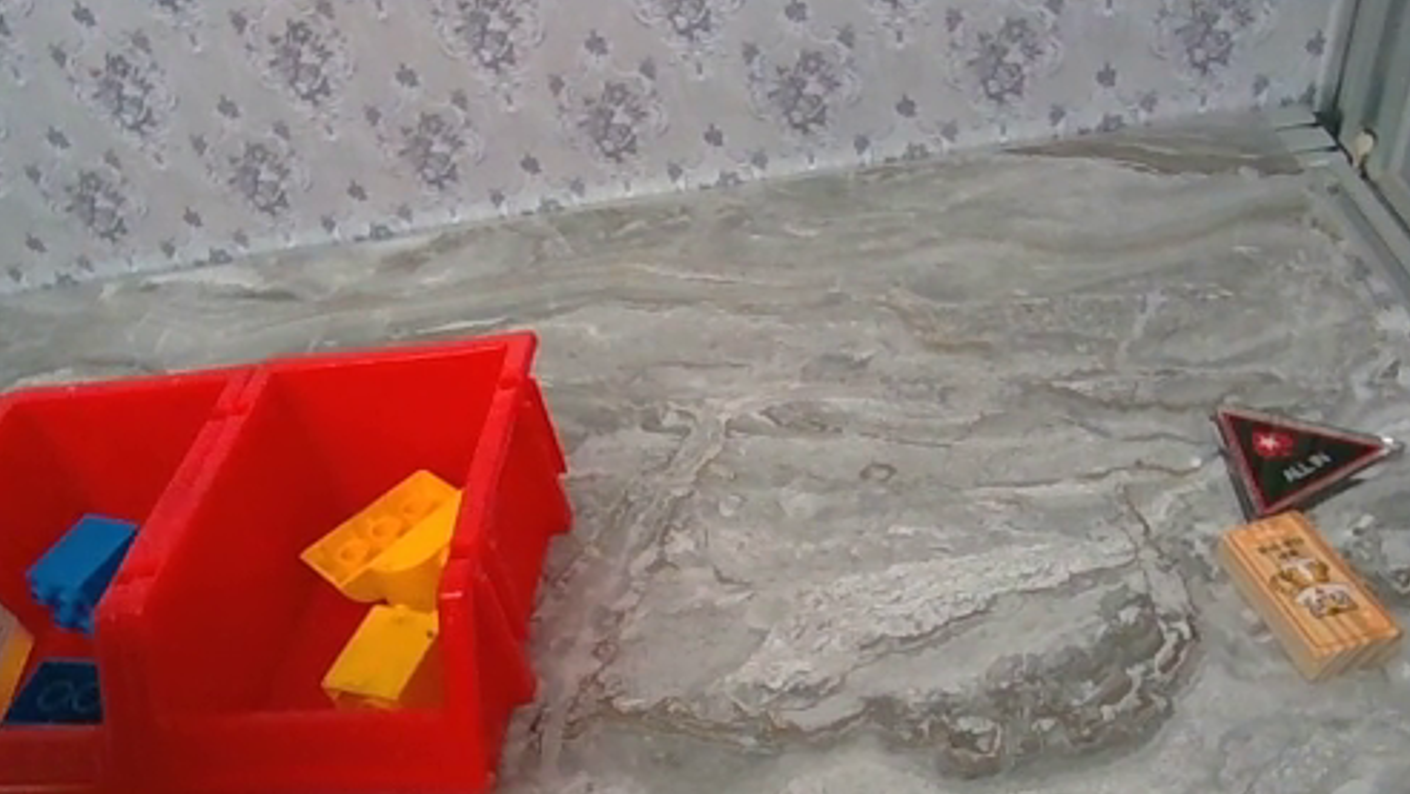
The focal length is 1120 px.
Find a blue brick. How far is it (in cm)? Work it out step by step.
Position in the image: (75, 571)
Edges: (52, 615), (100, 517)
Apparent size = sqrt((100 - 52)**2 + (615 - 517)**2) = 109 px
Actual size ~ 4.5 cm
Depth = focal length * actual size / apparent size = 1120 * 4.5 / 109 = 46.2 cm
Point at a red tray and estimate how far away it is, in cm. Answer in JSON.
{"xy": [233, 465], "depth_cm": 42.0}
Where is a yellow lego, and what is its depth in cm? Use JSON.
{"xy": [388, 652], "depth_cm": 39.3}
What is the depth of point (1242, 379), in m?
0.47
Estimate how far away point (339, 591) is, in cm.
46.5
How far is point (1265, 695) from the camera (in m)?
0.36
